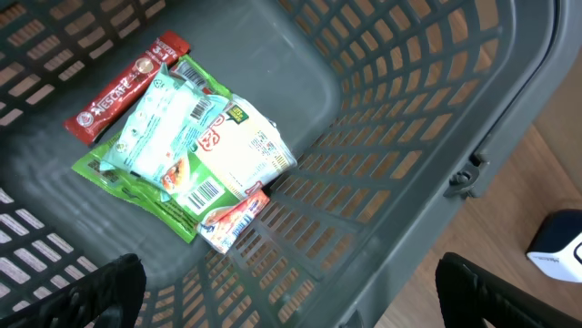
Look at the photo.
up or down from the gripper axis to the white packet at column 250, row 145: down
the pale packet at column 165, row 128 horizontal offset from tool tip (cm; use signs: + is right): -13
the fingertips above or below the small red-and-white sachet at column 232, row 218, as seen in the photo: below
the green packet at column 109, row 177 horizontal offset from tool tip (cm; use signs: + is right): -19
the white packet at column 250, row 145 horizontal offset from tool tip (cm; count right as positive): -4
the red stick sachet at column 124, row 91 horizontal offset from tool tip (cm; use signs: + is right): -18
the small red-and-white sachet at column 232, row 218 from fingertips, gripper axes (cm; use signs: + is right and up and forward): (-6, -11, 17)
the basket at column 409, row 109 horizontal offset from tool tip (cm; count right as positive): 10
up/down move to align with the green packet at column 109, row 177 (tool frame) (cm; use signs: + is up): -7
